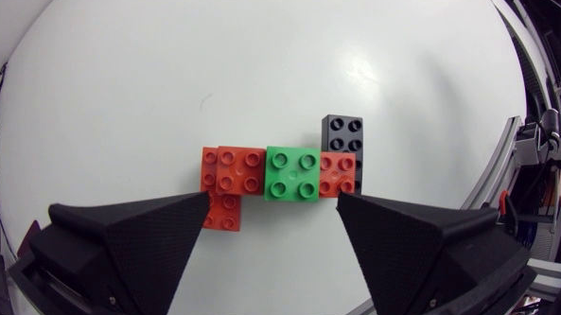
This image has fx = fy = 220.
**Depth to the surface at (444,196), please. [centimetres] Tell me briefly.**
Estimated at 23.6 cm.

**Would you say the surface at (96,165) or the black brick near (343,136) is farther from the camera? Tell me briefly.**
The surface at (96,165) lies farther out.

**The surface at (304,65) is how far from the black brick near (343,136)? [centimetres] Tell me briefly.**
Around 10.5 cm, point to point.

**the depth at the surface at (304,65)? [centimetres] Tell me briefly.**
Roughly 22.3 cm from the viewpoint.

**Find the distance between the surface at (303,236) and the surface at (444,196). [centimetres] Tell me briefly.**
About 21.0 cm, straight-line.

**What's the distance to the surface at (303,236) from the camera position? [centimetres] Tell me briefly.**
About 21.6 cm from the camera.

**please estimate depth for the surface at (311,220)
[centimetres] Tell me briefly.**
21.7 cm from the camera.

